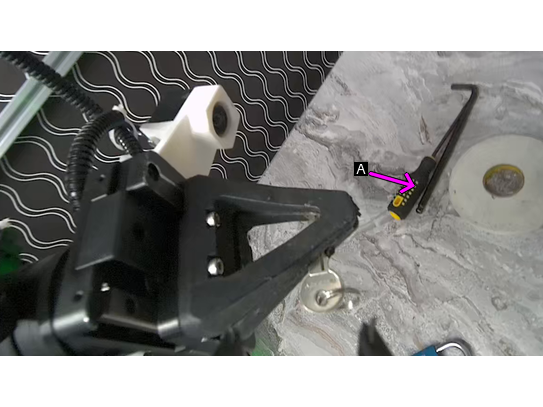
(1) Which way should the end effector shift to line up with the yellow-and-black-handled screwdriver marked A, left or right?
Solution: right
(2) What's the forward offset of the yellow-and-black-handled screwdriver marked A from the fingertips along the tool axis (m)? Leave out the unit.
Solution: 0.297
